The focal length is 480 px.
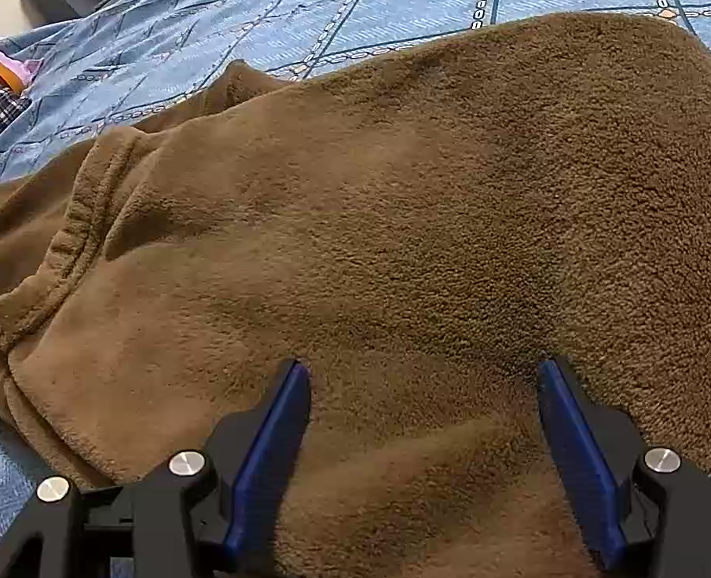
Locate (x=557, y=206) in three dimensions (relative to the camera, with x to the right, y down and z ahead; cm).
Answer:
(5.2, -2.1, 11.6)

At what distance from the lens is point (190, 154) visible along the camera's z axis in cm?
19.9

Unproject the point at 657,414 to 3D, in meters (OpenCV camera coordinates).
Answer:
(0.063, 0.028, 0.085)

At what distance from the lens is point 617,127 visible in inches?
4.48

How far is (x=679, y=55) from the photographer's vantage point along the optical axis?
0.378ft

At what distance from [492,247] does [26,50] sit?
3.834 feet

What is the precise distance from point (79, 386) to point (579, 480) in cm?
16.7

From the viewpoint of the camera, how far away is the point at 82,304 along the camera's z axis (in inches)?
7.63

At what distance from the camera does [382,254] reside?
0.135m

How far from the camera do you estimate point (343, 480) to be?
0.103 meters

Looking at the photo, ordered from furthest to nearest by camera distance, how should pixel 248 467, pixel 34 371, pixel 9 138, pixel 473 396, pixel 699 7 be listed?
pixel 9 138 → pixel 699 7 → pixel 34 371 → pixel 473 396 → pixel 248 467

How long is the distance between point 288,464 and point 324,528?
0.016 meters

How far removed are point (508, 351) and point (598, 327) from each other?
22 mm

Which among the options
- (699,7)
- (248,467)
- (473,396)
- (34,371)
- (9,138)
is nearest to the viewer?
(248,467)

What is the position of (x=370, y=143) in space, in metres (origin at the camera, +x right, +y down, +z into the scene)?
(0.004, -0.049, 0.158)

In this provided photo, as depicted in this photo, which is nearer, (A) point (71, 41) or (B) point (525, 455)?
(B) point (525, 455)

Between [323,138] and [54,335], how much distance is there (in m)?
0.148

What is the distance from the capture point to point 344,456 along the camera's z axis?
0.109m

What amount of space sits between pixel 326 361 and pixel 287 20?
395mm

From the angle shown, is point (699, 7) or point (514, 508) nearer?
point (514, 508)

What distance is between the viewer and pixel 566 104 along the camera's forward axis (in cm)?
12.4

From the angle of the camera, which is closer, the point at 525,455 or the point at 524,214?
the point at 525,455

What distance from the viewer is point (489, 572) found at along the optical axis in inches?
3.16
